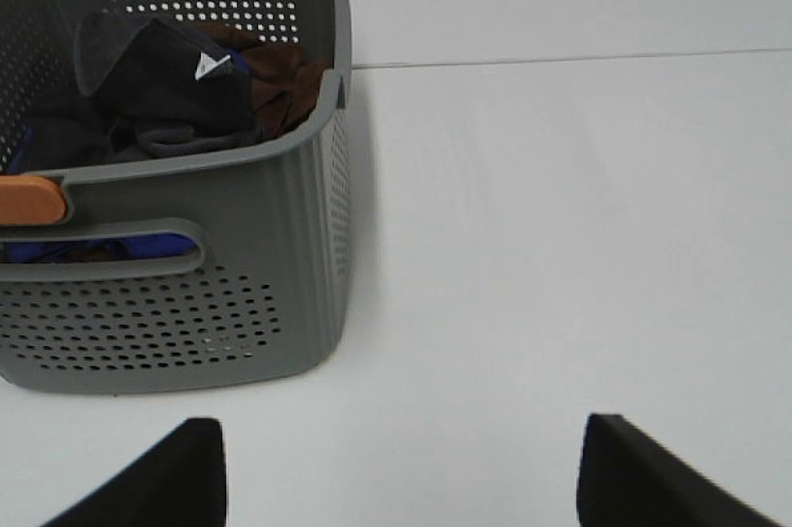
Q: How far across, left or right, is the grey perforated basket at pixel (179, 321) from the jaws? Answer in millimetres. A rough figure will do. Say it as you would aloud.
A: Left: one hundred twenty-four millimetres
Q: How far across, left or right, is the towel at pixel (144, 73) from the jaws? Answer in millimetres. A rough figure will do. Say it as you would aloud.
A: Left: one hundred sixty millimetres
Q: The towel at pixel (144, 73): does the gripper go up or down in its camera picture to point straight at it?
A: Up
